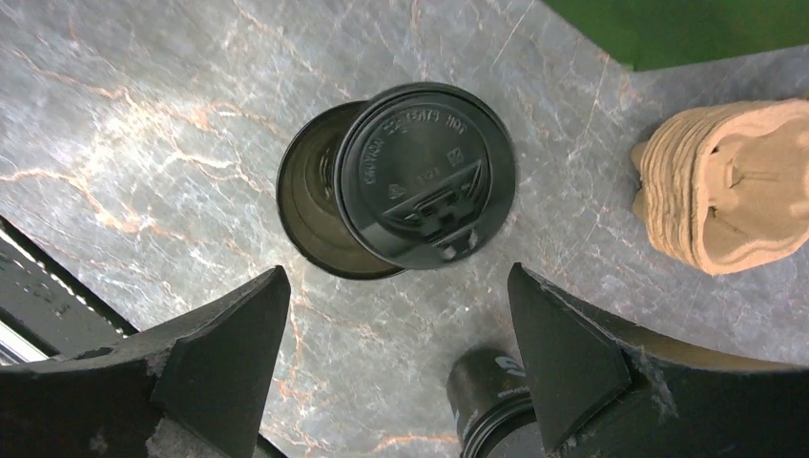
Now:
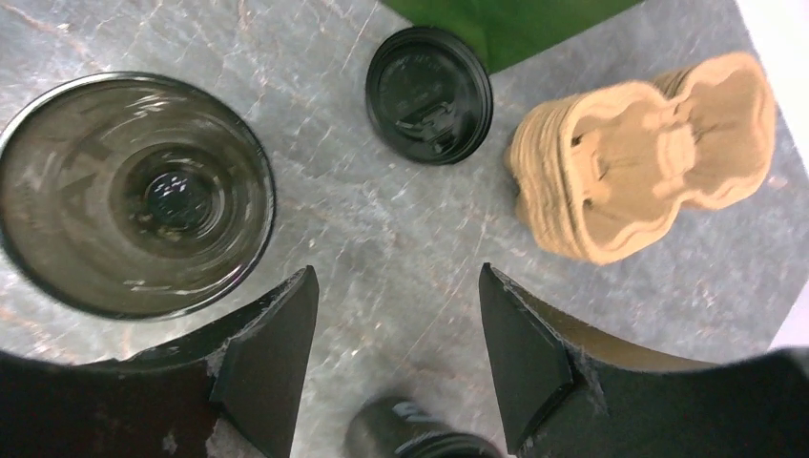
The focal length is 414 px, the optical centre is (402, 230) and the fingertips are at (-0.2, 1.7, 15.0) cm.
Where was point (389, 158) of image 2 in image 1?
[522, 148]
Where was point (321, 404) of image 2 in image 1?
[434, 344]
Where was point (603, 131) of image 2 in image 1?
[747, 142]
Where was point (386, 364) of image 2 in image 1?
[491, 322]
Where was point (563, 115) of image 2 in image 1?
[705, 133]
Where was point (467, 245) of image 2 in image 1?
[580, 232]
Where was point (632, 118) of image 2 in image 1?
[783, 134]
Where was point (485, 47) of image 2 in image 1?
[634, 47]
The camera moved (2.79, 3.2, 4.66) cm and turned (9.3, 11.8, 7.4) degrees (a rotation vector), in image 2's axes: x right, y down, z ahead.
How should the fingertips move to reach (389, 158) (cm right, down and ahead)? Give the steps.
Match in image 1: (522, 148)
Lens distortion: small
Corrected for the turn = (522, 148) rotated by (-9.3, -11.8, -7.4) degrees = (426, 209)
Disparity in y = 209 − 158 = 51 px
Pixels from centre = 209 − 230 = -21 px
Depth = (focal length × move down − pixels from centre × move ahead) / disparity = (414 × 3.2 − (-21) × 4.66) / 51 = (1324.8 − (-97.86)) / 51 = 1422.66 / 51 = 27.9 cm
Right of the camera = (x − centre x) × depth / focal length = (389 − 402) × 27.9 / 414 = -0.9 cm
Down from the camera = (y − centre y) × depth / focal length = (158 − 230) × 27.9 / 414 = -4.9 cm
Offset = (right, down, depth) − fingertips = (-0.9, -4.9, 27.9) − (-0.2, 1.7, 15.0) = (-0.7, -6.6, 12.9) cm
Would the fingertips close on that exact spot? no
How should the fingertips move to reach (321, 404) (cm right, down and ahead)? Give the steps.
Match in image 1: (434, 344)
Lens distortion: small
Corrected for the turn = (434, 344) rotated by (-9.3, -11.8, -7.4) degrees = (368, 421)
Disparity in x = 368 − 321 = 47 px
Pixels from centre = 368 − 402 = -34 px
Depth = (focal length × move right − pixels from centre × move ahead) / disparity = (414 × 2.79 − (-34) × 4.66) / 47 = (1155.06 − (-158.44)) / 47 = 1313.5 / 47 = 27.9 cm
Right of the camera = (x − centre x) × depth / focal length = (321 − 402) × 27.9 / 414 = -5.5 cm
Down from the camera = (y − centre y) × depth / focal length = (404 − 230) × 27.9 / 414 = 11.7 cm
Offset = (right, down, depth) − fingertips = (-5.5, 11.7, 27.9) − (-0.2, 1.7, 15.0) = (-5.3, 10.0, 12.9) cm
Would the fingertips close on that exact spot? no
